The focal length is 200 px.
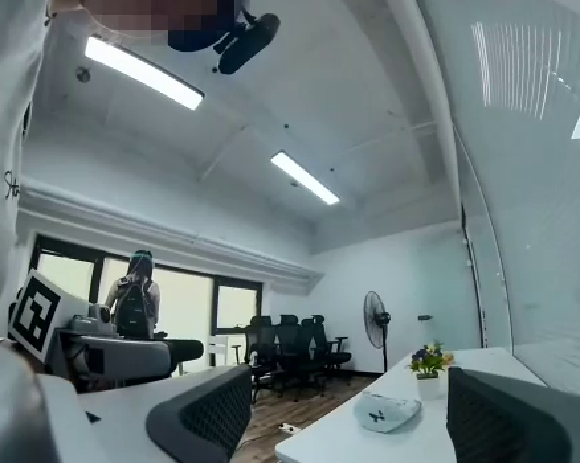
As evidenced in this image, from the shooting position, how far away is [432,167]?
2.85m

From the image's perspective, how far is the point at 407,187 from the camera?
10.870ft

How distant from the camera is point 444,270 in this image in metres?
2.33

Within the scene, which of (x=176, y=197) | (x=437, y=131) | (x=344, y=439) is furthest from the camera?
(x=176, y=197)

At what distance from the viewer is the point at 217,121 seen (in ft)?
8.15

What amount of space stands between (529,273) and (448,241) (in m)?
2.60

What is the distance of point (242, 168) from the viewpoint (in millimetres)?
3265

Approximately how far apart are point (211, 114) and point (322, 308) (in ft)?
11.90

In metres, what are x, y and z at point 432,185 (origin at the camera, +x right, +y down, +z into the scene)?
(2.417, -0.912, 2.961)

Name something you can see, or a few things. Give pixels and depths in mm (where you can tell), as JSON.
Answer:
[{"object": "person", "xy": [134, 289]}, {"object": "pouch", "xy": [387, 412], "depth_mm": 272}]

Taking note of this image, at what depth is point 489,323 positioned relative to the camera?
975 millimetres

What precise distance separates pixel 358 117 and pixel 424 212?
6.137 ft

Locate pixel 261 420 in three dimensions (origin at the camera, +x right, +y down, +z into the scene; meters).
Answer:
(-0.425, 1.910, 1.577)

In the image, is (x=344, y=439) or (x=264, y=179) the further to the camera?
(x=264, y=179)

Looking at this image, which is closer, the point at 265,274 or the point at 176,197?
the point at 176,197

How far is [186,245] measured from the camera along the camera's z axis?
2.61m

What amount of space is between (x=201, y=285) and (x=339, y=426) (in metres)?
3.14

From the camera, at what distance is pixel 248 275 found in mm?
3521
